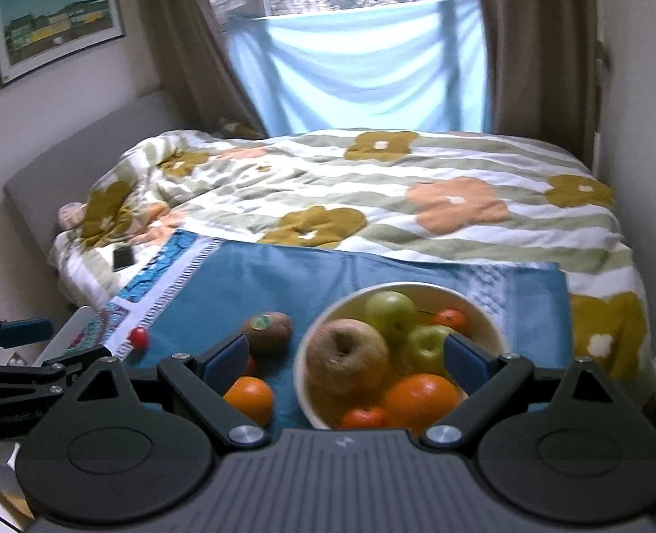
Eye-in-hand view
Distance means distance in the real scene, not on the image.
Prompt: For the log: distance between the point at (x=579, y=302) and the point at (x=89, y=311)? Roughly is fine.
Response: 89 centimeters.

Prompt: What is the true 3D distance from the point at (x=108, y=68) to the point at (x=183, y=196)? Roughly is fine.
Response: 95 centimeters.

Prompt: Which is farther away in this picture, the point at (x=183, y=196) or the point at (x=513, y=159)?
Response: The point at (x=183, y=196).

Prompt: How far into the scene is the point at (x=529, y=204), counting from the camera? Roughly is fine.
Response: 80 centimeters.

